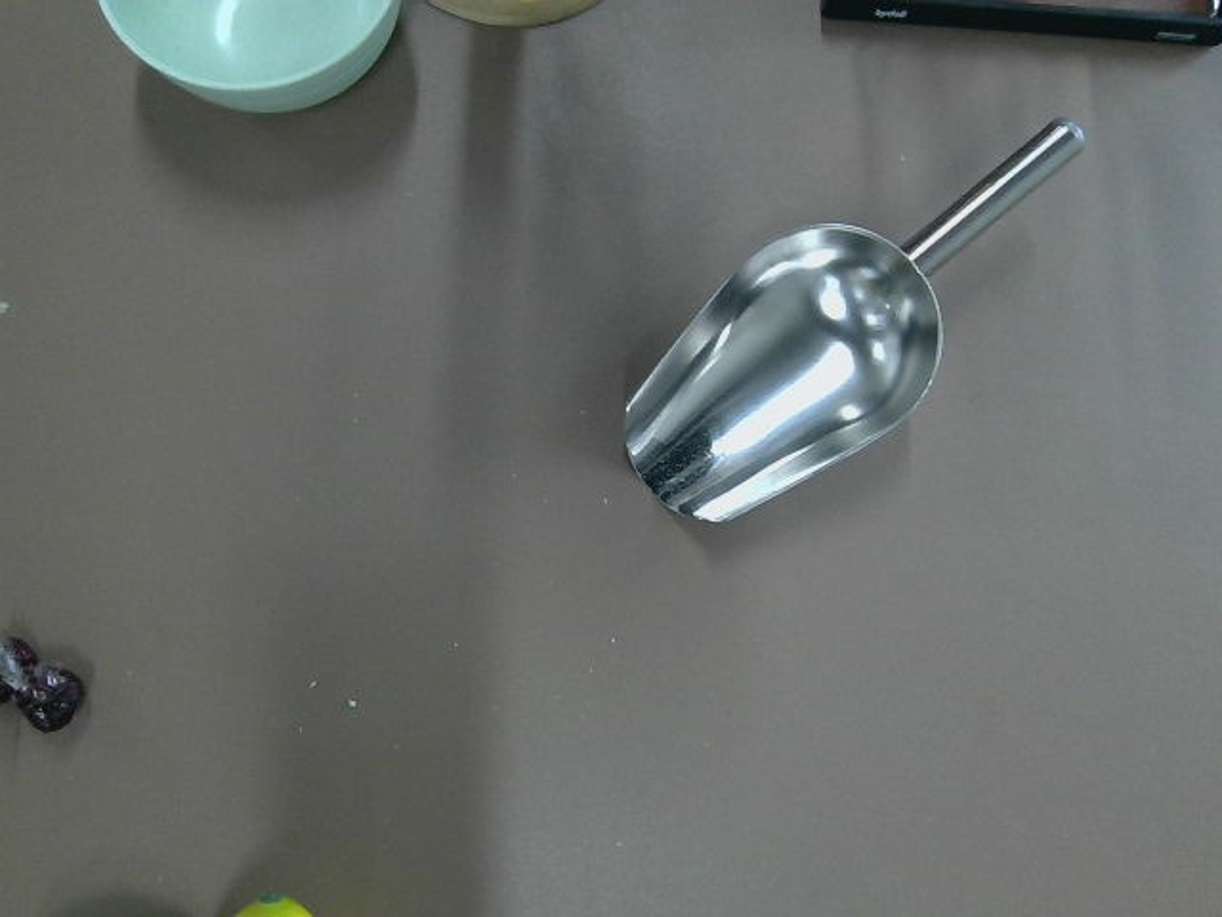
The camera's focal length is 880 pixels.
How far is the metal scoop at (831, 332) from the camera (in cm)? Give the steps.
Actual span ≈ 20.3 cm
Endpoints: (663, 501), (991, 173)
Apparent span = √((991 - 663)² + (501 - 173)²) = 464 px
Distance = focal length × actual span / apparent span = 880 × 20.3 / 464 = 38.5 cm
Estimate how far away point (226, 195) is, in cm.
42.4
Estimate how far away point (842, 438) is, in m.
0.390
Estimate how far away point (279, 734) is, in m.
0.386
